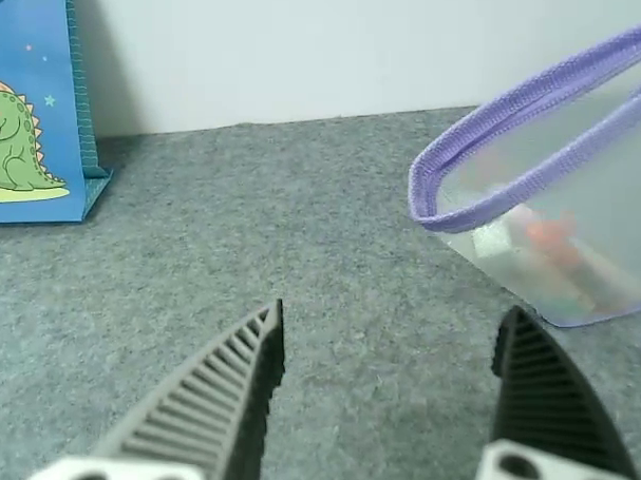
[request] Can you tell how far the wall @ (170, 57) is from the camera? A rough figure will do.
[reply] It's 49 centimetres away.
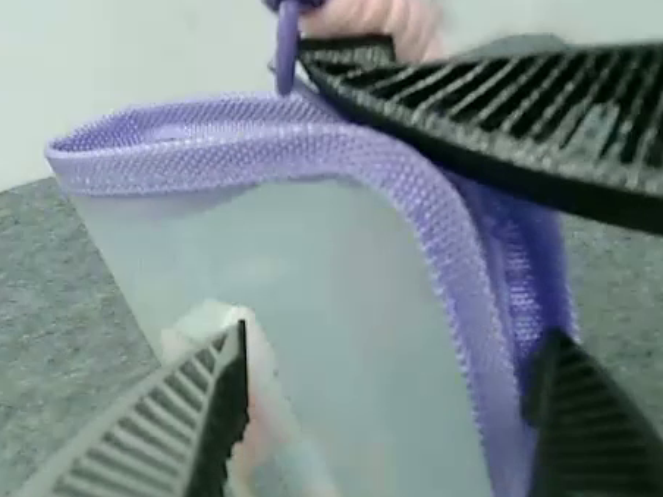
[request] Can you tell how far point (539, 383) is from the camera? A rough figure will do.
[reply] It's 12 centimetres away.
